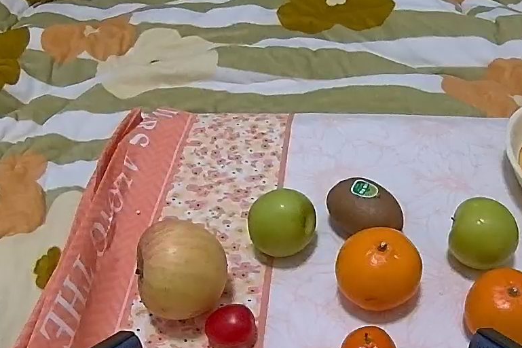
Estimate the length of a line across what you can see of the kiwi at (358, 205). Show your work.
True size ≈ 5.5 cm
Endpoints: (328, 210), (396, 200)
Size in pixels = √((396 − 328)² + (210 − 200)²) = 69 px
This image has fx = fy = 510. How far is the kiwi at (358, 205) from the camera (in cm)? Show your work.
Depth = focal length × true size / size in pixels = 510 × 5.5 / 69 = 40.7 cm
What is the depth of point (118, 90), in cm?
93.3
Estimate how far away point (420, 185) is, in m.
0.46
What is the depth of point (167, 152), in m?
0.51
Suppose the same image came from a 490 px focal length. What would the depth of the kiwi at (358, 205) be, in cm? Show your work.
Depth = focal length × true size / size in pixels = 490 × 5.5 / 69 = 39.1 cm
